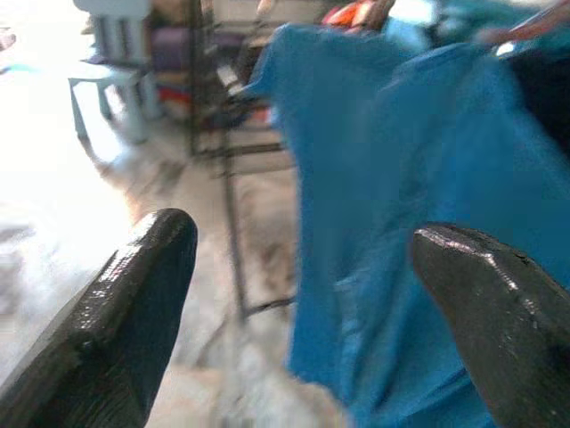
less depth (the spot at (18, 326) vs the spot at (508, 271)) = the spot at (508, 271)
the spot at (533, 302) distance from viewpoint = 2.4 inches
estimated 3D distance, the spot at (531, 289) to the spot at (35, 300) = 46.1 inches
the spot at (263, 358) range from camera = 34.6 inches
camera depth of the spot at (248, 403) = 31.7 inches
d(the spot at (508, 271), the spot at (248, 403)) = 33.6 inches
